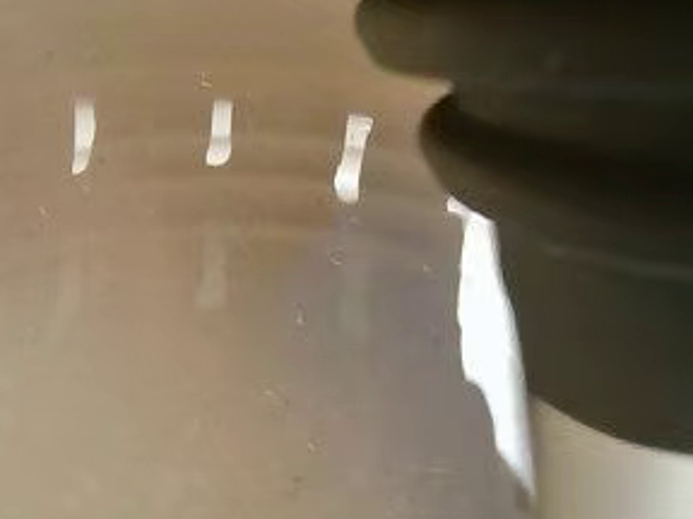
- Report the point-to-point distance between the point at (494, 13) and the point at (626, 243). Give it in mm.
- 21 mm
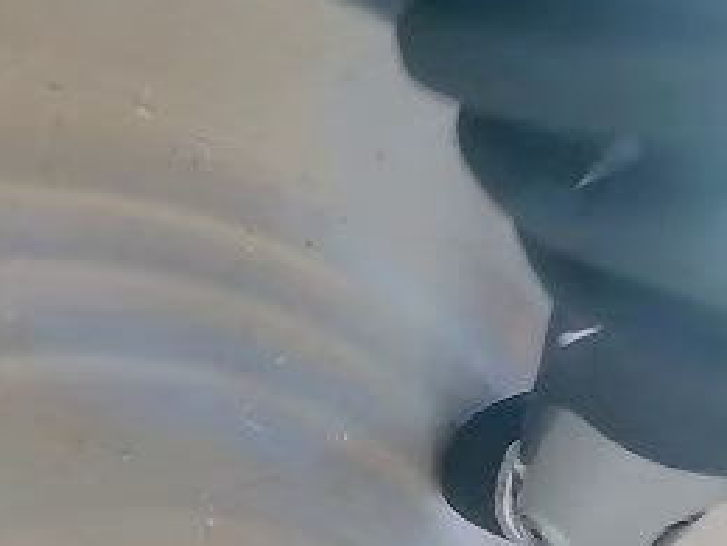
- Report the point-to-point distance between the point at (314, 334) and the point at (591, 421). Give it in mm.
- 39 mm
